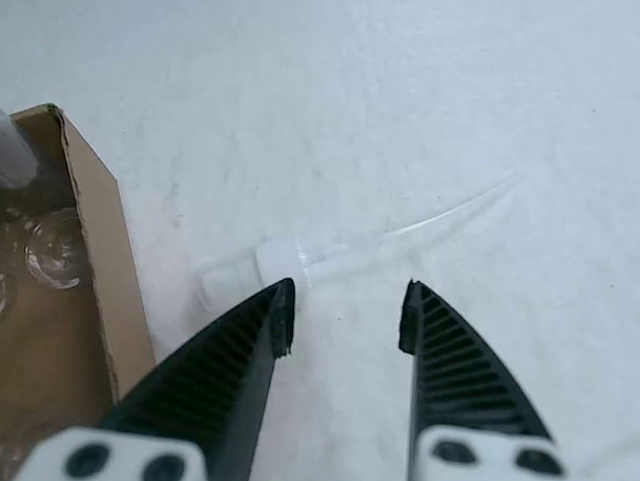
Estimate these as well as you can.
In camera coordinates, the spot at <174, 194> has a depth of 23.2 cm.
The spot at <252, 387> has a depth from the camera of 10.6 cm.
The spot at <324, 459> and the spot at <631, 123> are 21.6 cm apart.
